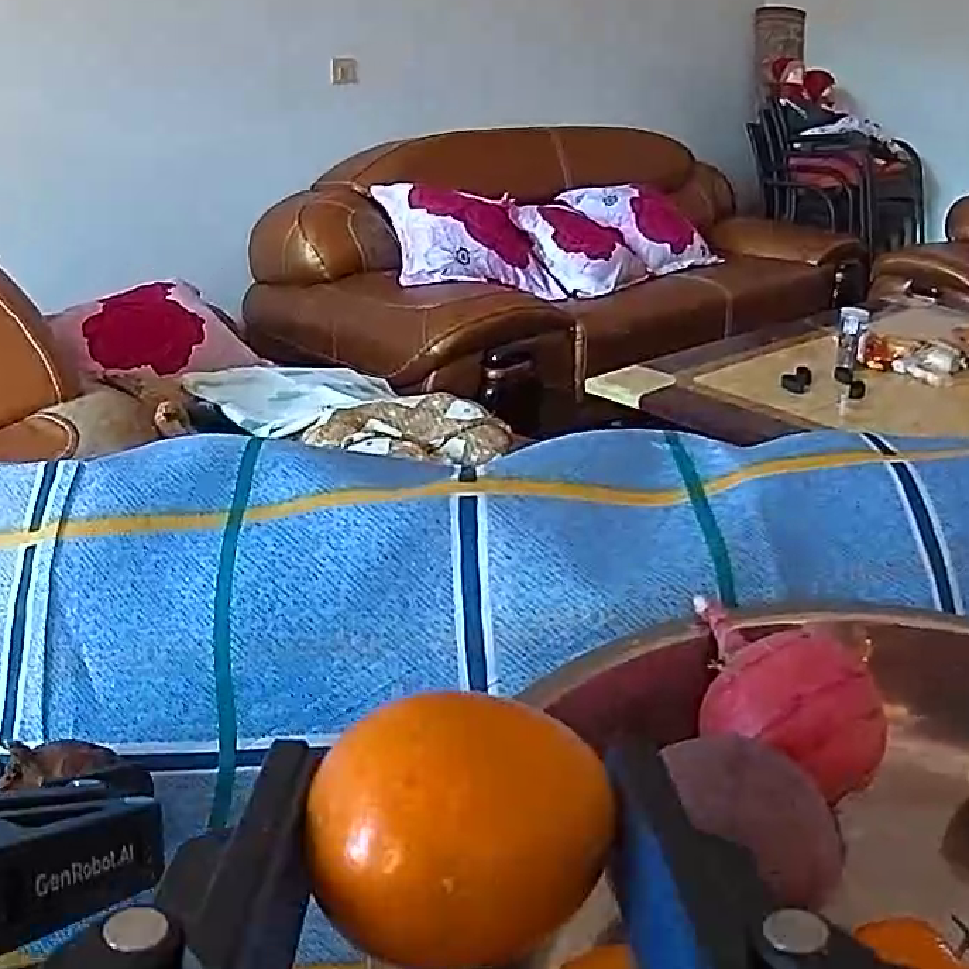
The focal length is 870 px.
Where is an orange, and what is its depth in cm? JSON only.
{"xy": [459, 814], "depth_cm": 9.3}
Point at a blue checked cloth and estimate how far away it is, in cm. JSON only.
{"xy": [208, 597], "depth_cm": 26.8}
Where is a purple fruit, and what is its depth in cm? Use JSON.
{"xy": [741, 789], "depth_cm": 16.8}
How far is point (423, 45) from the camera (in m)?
2.642
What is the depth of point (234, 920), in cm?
8.1
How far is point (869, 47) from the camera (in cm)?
334.1
